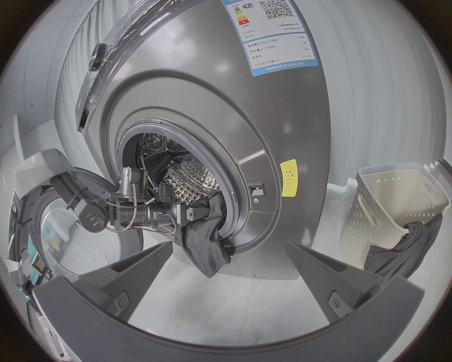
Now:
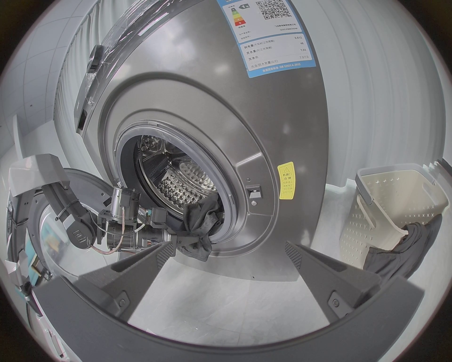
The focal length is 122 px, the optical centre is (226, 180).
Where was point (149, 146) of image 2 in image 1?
[151, 144]
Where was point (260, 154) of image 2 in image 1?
[263, 151]
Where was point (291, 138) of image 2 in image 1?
[293, 136]
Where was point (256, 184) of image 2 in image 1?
[258, 181]
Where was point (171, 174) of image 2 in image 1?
[173, 173]
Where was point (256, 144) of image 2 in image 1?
[259, 142]
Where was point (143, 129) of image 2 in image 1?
[146, 127]
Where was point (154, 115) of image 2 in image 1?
[157, 113]
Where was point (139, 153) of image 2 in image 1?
[141, 151]
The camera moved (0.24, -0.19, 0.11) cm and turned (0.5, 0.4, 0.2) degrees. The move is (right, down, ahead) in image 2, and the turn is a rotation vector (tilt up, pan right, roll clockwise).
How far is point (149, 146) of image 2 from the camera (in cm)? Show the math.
In image 1: (151, 144)
Lens distortion: too large to triangulate
Depth by eye ≈ 47.8 cm
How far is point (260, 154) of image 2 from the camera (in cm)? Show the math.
In image 1: (263, 151)
Lens distortion: small
With the camera's turn undone = (263, 151) rotated by (-0.5, -0.4, -0.2) degrees = (262, 152)
Disparity in x = 262 - 260 = 2 px, too small to triangulate
Depth by eye ≈ 13.9 cm
